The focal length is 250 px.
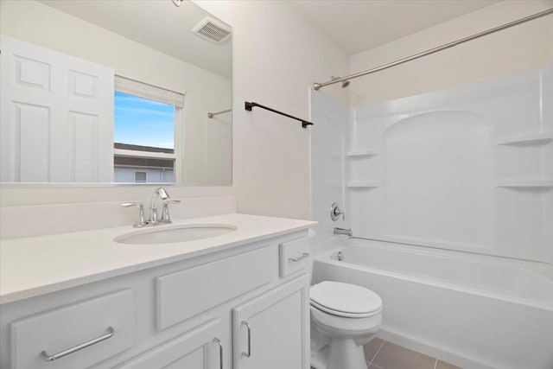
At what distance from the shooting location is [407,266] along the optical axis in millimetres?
2266

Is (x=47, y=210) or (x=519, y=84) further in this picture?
(x=519, y=84)

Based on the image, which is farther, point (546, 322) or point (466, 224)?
point (466, 224)

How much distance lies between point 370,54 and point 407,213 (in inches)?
65.4

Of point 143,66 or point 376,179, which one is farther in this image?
point 376,179

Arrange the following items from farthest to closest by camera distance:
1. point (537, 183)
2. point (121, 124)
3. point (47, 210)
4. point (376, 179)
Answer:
point (376, 179) > point (537, 183) > point (121, 124) > point (47, 210)

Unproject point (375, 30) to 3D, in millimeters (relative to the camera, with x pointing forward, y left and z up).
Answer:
(2311, -900, 1399)

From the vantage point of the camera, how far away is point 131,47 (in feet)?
3.53

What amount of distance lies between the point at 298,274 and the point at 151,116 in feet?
3.12

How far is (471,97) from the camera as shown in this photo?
2092 mm

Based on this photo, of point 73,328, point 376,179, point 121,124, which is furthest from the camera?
point 376,179

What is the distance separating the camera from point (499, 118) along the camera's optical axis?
6.52 ft

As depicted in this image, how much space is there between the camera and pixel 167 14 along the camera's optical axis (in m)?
1.22

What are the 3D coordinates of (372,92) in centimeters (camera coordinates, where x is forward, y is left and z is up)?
(263, -100, 96)

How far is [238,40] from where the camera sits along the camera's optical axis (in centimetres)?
151

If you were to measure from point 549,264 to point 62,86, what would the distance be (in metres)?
2.93

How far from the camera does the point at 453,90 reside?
7.11 ft

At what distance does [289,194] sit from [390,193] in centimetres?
120

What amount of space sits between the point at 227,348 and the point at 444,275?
2069 mm

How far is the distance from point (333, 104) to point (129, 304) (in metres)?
2.27

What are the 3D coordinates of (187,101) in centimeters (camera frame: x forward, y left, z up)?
(128, 45, 42)

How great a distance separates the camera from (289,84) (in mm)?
1890

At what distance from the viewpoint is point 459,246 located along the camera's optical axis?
6.93 ft
